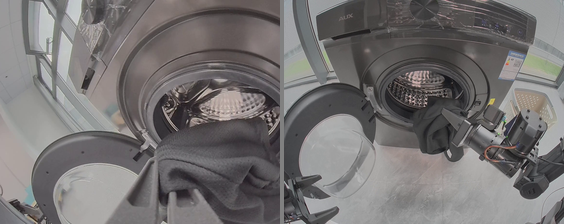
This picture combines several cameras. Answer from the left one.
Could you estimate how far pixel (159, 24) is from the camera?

133 millimetres.

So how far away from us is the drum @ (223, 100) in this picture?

448 millimetres.

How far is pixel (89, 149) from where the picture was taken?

319 millimetres.

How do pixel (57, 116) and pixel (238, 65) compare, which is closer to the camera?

Pixel (238, 65).

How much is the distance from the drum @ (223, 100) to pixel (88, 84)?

502 millimetres.

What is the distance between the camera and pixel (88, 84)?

336 millimetres.

